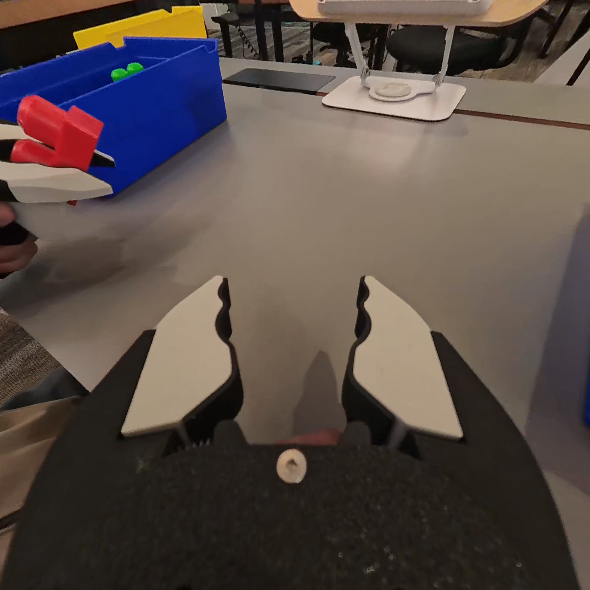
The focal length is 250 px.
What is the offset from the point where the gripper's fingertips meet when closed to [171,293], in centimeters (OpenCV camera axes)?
(-11.5, 0.8, 8.8)

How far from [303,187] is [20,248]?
29.1 cm

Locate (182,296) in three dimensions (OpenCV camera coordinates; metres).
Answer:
(-0.104, 0.002, 0.229)

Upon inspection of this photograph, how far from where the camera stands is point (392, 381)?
71 millimetres

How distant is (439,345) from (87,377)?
9.37 inches

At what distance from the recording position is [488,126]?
0.37 metres

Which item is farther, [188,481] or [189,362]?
[189,362]

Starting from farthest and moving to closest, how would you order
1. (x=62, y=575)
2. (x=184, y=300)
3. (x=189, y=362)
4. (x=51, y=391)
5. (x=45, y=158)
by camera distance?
(x=51, y=391) > (x=45, y=158) > (x=184, y=300) > (x=189, y=362) > (x=62, y=575)

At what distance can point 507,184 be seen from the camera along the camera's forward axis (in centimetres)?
28.7

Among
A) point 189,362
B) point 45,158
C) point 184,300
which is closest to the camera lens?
point 189,362

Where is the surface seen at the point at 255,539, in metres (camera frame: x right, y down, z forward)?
(-0.006, 0.040, 0.040)

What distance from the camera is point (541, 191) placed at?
0.28 metres

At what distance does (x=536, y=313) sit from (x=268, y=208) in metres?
0.27

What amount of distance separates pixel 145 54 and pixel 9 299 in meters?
0.48

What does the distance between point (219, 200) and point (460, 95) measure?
461mm

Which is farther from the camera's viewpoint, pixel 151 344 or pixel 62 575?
pixel 151 344

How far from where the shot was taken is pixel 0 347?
108.9 centimetres

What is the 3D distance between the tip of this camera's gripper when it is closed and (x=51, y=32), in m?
0.88

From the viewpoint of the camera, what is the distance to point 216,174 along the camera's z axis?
0.35 m

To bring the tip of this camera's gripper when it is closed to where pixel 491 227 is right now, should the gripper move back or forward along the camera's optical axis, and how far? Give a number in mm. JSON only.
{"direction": "forward", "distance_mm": 107}

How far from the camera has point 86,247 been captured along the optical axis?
0.28 metres

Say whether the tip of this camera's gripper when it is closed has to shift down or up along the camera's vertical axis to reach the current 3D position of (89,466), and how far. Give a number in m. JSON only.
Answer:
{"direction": "down", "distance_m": 0.046}

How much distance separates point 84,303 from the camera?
0.760 feet

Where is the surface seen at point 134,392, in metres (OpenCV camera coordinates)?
(-0.043, 0.026, 0.067)

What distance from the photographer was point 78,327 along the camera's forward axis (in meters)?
0.22

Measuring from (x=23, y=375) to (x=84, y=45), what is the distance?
1.18 m
